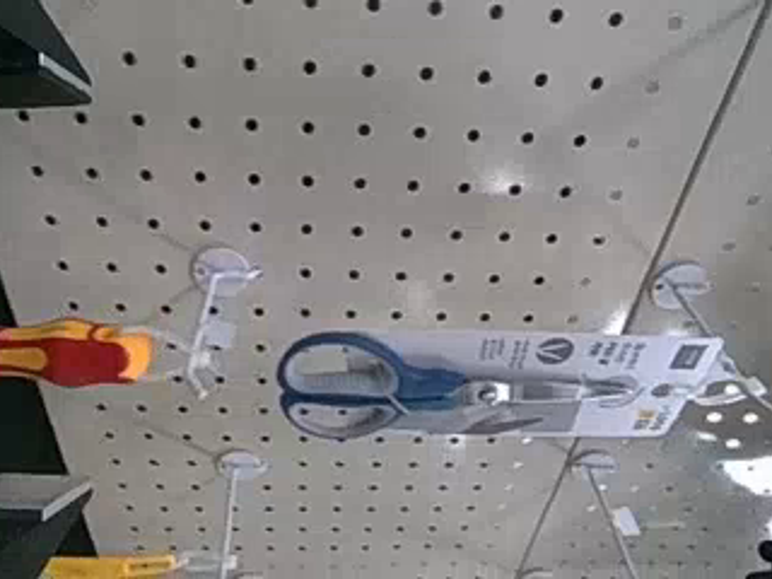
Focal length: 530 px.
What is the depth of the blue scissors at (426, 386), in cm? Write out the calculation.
Physical span ≈ 16.6 cm
Endpoints: (283, 386), (626, 386)
Apparent span = 626 − 283 = 343 px
Depth = focal length × physical span ÷ apparent span = 530 × 16.6 ÷ 343 = 25.7 cm
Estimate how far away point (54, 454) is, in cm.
43.2
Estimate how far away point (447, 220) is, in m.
0.301
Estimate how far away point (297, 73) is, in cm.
25.5
